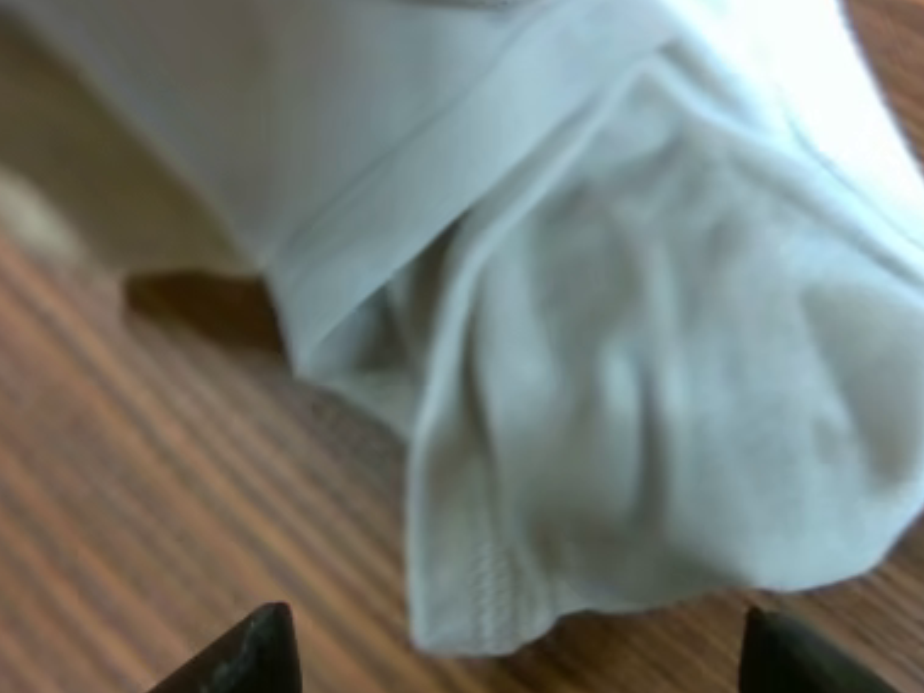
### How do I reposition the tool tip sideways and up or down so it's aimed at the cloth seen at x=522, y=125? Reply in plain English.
Move the gripper 0.3 cm left and 5.2 cm up.

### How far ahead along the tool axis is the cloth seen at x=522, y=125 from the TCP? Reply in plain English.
5.7 cm or so.

